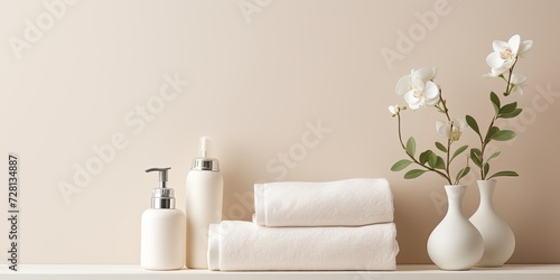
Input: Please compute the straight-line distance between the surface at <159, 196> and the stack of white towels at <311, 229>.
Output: 0.3 m
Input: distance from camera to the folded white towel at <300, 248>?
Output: 1.9 m
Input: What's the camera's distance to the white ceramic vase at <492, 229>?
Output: 2.0 m
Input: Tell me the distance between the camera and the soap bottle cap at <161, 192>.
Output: 2.0 m
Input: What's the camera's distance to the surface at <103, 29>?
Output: 2.1 m
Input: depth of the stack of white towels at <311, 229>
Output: 1.9 m
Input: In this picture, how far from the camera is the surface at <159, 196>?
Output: 2.0 m
